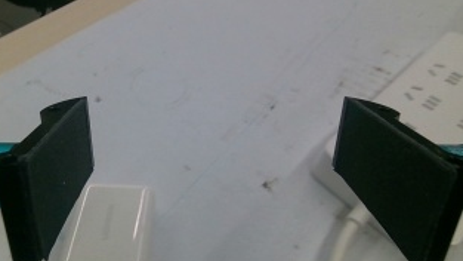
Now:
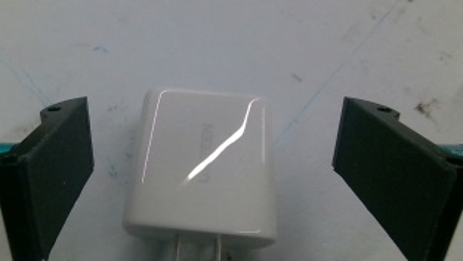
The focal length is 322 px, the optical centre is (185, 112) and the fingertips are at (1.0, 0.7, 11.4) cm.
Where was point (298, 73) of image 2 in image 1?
[188, 164]
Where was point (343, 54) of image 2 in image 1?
[221, 149]
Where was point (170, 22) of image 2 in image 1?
[109, 133]
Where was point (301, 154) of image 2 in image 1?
[183, 220]
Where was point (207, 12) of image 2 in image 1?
[134, 124]
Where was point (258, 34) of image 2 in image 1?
[166, 138]
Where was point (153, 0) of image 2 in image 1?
[98, 118]
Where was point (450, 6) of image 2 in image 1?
[298, 111]
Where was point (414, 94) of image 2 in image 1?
[264, 174]
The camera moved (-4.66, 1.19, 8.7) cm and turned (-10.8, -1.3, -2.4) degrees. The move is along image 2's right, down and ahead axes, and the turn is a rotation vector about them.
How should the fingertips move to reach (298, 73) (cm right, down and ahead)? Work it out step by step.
Same point in image 1: (188, 164)
Lens distortion: small
Without the rotation = (188, 164) rotated by (10.8, 1.3, 2.4) degrees = (194, 103)
Parallax in x = 194 - 298 = -104 px
Pixels from centre = 194 - 185 = 9 px
Depth = (focal length * move right - pixels from centre * move ahead) / parallax = (322 * (-4.66) - 9 * 8.7) / (-104) = (-1500.52 - 78.3) / (-104) = -1578.82 / (-104) = 15.2 cm
Right of the camera = (x - centre x) * depth / focal length = (298 - 185) * 15.2 / 322 = 5.3 cm
Down from the camera = (y - centre y) * depth / focal length = (73 - 112) * 15.2 / 322 = -1.8 cm
From the fingertips = (right, down, depth) - fingertips = (5.3, -1.8, 15.2) - (1.0, 0.7, 11.4) = (4.3, -2.5, 3.8) cm
Between the fingers? no
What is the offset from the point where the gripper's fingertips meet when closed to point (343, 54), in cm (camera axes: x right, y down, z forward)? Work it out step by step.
Same point in image 1: (221, 149)
Lens distortion: small
Without the rotation = (221, 149) rotated by (10.8, 1.3, 2.4) degrees = (228, 90)
Parallax in x = 228 - 343 = -115 px
Pixels from centre = 228 - 185 = 43 px
Depth = (focal length * move right - pixels from centre * move ahead) / parallax = (322 * (-4.66) - 43 * 8.7) / (-115) = (-1500.52 - 374.1) / (-115) = -1874.62 / (-115) = 16.3 cm
Right of the camera = (x - centre x) * depth / focal length = (343 - 185) * 16.3 / 322 = 8.0 cm
Down from the camera = (y - centre y) * depth / focal length = (54 - 112) * 16.3 / 322 = -2.9 cm
From the fingertips = (right, down, depth) - fingertips = (8.0, -2.9, 16.3) - (1.0, 0.7, 11.4) = (7.0, -3.6, 4.9) cm
Between the fingers? no
